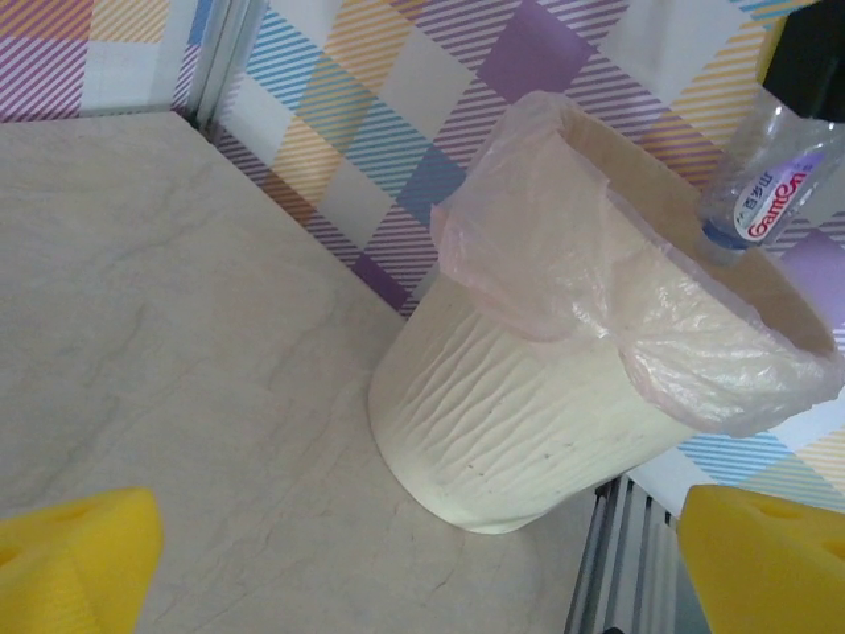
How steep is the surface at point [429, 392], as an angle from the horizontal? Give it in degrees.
86
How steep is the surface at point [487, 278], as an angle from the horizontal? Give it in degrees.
70
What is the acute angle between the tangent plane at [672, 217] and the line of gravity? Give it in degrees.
15
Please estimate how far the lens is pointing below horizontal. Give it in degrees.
34
